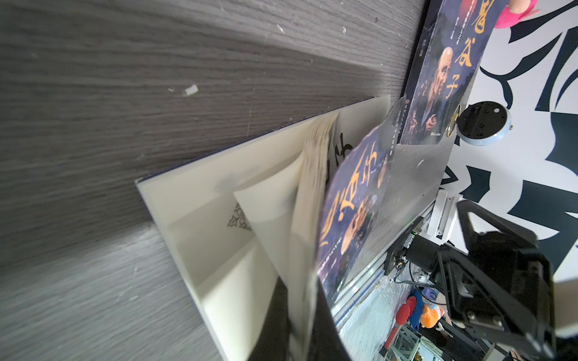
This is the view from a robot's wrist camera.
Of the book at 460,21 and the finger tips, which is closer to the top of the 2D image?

The book at 460,21.

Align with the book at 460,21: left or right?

Right.

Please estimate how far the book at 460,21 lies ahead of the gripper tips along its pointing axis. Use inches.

9 in.

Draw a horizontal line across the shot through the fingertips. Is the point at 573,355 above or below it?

Below.

